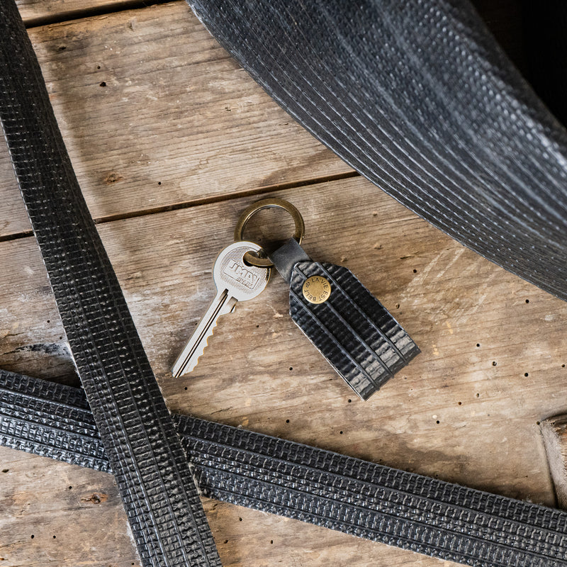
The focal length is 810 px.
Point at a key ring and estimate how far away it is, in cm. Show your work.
Pixel: (252, 212)
Opposite edges: (244, 259), (290, 203)
Size in the image = √((290 - 244)² + (259 - 203)²) = 72 px
True size ≈ 2.7 cm
Distance from the camera = focal length · true size / size in the image = 810 · 2.7 / 72 = 30.4 cm
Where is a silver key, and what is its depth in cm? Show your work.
Pixel: (225, 298)
Opposite edges: (177, 376), (256, 244)
Size in the image = √((256 - 177)² + (376 - 244)²) = 154 px
True size ≈ 5.8 cm
Distance from the camera = focal length · true size / size in the image = 810 · 5.8 / 154 = 30.5 cm
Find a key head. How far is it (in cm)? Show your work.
Pixel: (239, 272)
Opposite edges: (226, 247), (254, 297)
Size in the image = √((254 - 226)² + (297 - 247)²) = 57 px
True size ≈ 2.1 cm
Distance from the camera = focal length · true size / size in the image = 810 · 2.1 / 57 = 29.8 cm
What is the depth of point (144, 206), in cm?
31.4
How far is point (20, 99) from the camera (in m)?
0.297
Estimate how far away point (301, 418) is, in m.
0.314
